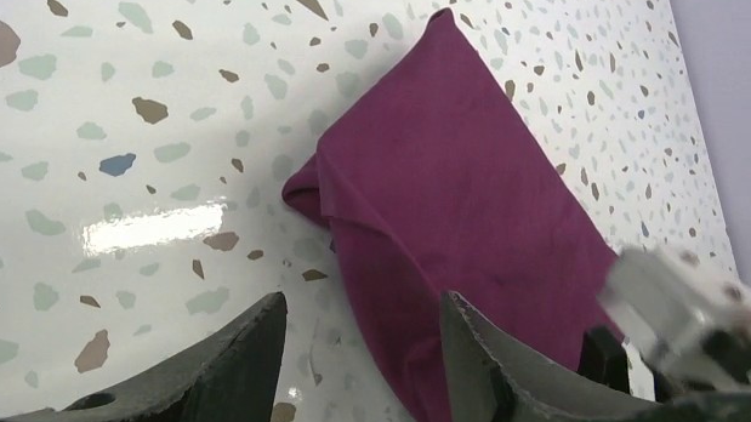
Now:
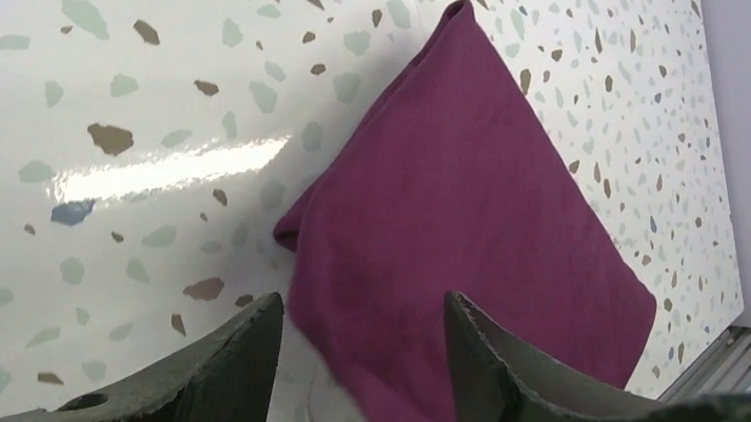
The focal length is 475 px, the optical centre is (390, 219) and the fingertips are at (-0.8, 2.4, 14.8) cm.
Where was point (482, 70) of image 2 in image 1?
[461, 64]
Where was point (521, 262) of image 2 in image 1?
[503, 229]
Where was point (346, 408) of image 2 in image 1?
[346, 364]
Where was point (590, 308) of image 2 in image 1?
[573, 280]
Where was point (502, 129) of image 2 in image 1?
[481, 113]
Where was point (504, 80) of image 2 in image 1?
[482, 74]
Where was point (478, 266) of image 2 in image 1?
[462, 228]
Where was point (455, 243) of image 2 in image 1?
[440, 205]
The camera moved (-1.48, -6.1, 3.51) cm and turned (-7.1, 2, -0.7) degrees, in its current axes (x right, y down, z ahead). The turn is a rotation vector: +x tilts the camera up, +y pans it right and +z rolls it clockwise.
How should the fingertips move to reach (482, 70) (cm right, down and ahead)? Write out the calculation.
In image 1: (461, 64)
Lens distortion: small
With the camera's turn undone = (461, 64) rotated by (7.1, -2, 0.7) degrees = (450, -2)
Disparity in y = -2 − 70 = -72 px
Pixels from centre = -2 − 219 = -221 px
Depth = (focal length × move down − pixels from centre × move ahead) / disparity = (475 × (-6.1) − (-221) × 3.51) / (-72) = (-2897.5 − (-775.71)) / (-72) = -2121.79 / (-72) = 29.5 cm
Right of the camera = (x − centre x) × depth / focal length = (482 − 390) × 29.5 / 475 = 5.7 cm
Down from the camera = (y − centre y) × depth / focal length = (70 − 219) × 29.5 / 475 = -9.3 cm
Offset = (right, down, depth) − fingertips = (5.7, -9.3, 29.5) − (-0.8, 2.4, 14.8) = (6.5, -11.7, 14.7) cm
Would the fingertips close on that exact spot? no
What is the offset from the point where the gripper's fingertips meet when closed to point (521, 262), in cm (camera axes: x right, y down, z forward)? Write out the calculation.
In image 1: (503, 229)
Lens distortion: small
With the camera's turn undone = (503, 229) rotated by (7.1, -2, 0.7) degrees = (486, 171)
Disparity in y = 171 − 262 = -91 px
Pixels from centre = 171 − 219 = -48 px
Depth = (focal length × move down − pixels from centre × move ahead) / disparity = (475 × (-6.1) − (-48) × 3.51) / (-91) = (-2897.5 − (-168.48)) / (-91) = -2729.02 / (-91) = 30.0 cm
Right of the camera = (x − centre x) × depth / focal length = (521 − 390) × 30.0 / 475 = 8.3 cm
Down from the camera = (y − centre y) × depth / focal length = (262 − 219) × 30.0 / 475 = 2.7 cm
Offset = (right, down, depth) − fingertips = (8.3, 2.7, 30.0) − (-0.8, 2.4, 14.8) = (9.1, 0.3, 15.2) cm
Would the fingertips close on that exact spot? no
